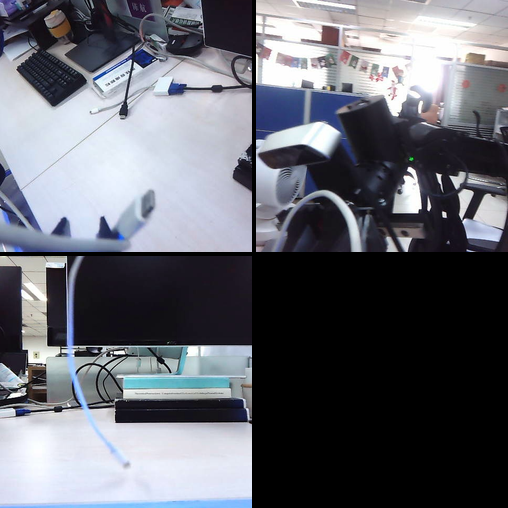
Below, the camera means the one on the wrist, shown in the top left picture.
1. Depth of the black keyboard at <51, 74> minus depth of the blue plug at <175, 88>?
(1) 67.8 inches
(2) 8.4 inches
(3) 16.8 inches
(4) 33.8 inches
2
2. Say the depth of the spot at pixel <237, 139>.
(1) 10.9 inches
(2) 37.2 inches
(3) 5.9 inches
(4) 20.2 inches
4
3. Pick the farther one: the spot at pixel <150, 224> or the spot at pixel <157, 5>.
(1) the spot at pixel <157, 5>
(2) the spot at pixel <150, 224>
1
4. Let me know the depth of the spot at pixel <24, 96>.
(1) 17.1 inches
(2) 8.4 inches
(3) 34.7 inches
(4) 4.2 inches
3
5. Say the depth of the spot at pixel <55, 149>.
(1) 7.2 inches
(2) 13.6 inches
(3) 48.2 inches
(4) 25.6 inches
4
6. What's the range from the camera to the spot at pixel <217, 148>?
(1) 20.1 inches
(2) 41.8 inches
1
7. Could you estimate how far the spot at pixel <53, 6> is from the camera?
(1) 42.9 inches
(2) 29.4 inches
(3) 62.5 inches
1
